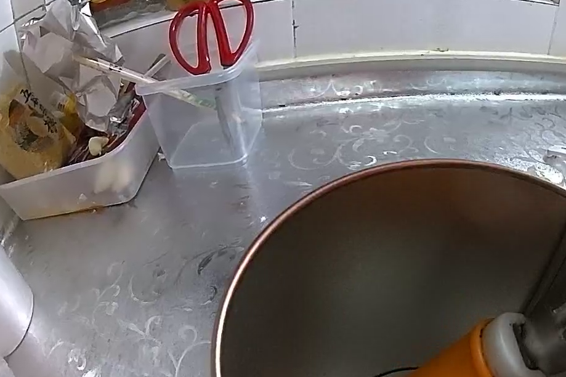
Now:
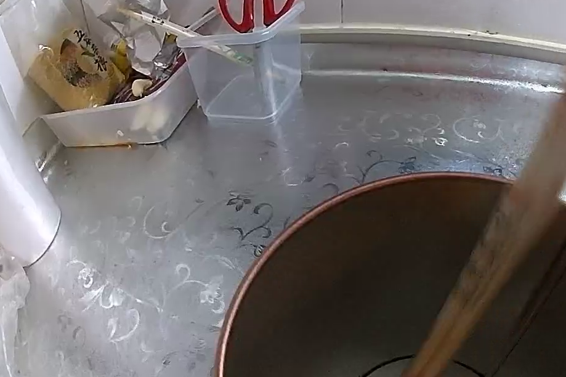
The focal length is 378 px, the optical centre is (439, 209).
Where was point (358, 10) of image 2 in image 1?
[311, 43]
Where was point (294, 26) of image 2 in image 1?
[252, 64]
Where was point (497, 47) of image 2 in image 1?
[450, 63]
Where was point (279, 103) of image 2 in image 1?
[247, 144]
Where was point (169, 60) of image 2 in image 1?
[123, 114]
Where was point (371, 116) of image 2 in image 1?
[343, 145]
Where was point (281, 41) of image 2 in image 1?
[244, 80]
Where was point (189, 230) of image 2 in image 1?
[184, 288]
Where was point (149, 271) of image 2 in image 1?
[150, 340]
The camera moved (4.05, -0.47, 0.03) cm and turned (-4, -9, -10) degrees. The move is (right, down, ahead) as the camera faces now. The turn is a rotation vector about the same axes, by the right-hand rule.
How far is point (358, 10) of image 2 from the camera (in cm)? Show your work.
In image 1: (311, 43)
Lens distortion: too large to triangulate
Depth ~ 34.4 cm
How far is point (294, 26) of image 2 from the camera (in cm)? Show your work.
In image 1: (252, 64)
Lens distortion: too large to triangulate
Depth ~ 30.2 cm
